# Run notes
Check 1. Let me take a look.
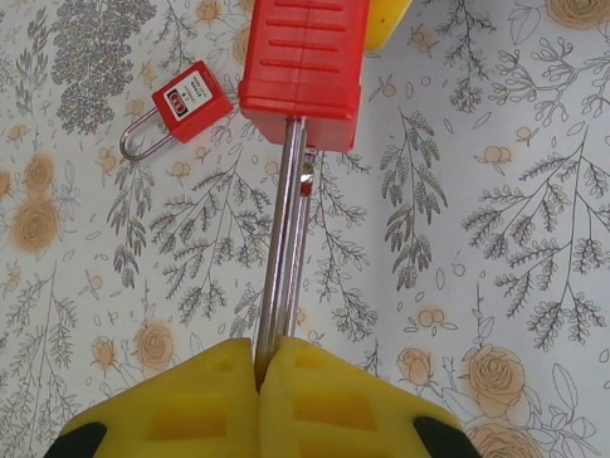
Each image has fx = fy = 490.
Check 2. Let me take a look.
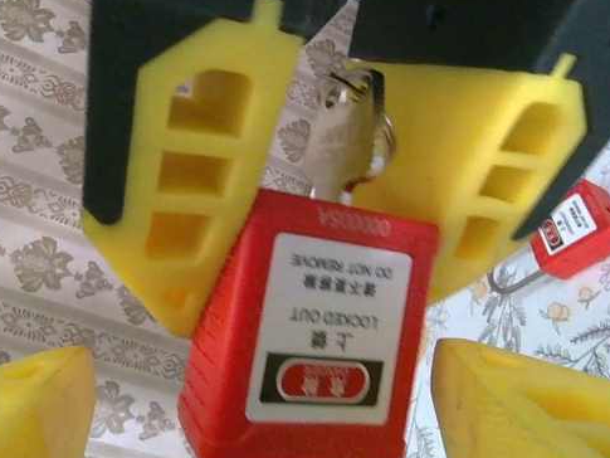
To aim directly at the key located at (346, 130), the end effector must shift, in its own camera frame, up.
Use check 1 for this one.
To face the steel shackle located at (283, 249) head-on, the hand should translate 0.4 cm to the right and 2.6 cm up.
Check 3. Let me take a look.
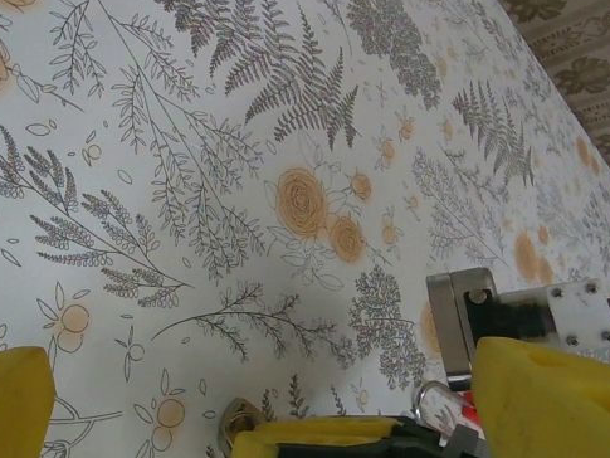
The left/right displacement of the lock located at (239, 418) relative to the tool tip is 0.7 cm to the left.
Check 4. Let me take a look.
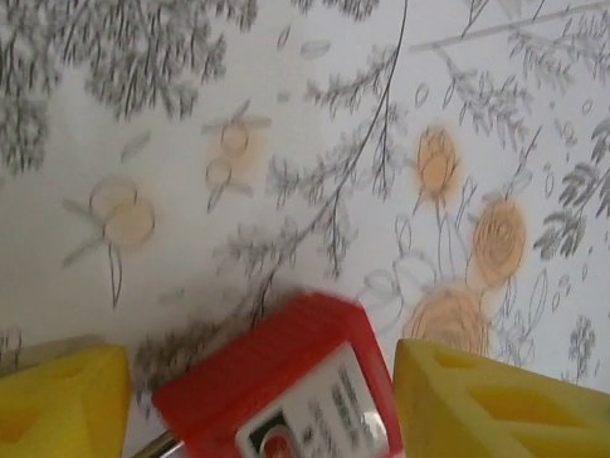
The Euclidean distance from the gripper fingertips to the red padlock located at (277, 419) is 1.1 cm.
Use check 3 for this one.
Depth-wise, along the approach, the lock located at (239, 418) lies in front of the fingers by 8.5 cm.
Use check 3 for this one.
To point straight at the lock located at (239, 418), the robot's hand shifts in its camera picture down.
